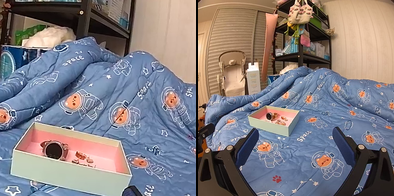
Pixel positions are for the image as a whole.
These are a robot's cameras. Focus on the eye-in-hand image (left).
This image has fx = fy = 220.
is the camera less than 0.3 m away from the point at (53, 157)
No.
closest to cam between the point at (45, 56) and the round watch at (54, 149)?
The round watch at (54, 149).
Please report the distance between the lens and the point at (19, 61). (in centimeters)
72.5 cm.
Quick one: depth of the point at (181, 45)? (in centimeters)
148.8 cm.
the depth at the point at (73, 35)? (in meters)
1.038 m.
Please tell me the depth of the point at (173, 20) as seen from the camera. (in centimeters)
148.5 cm.
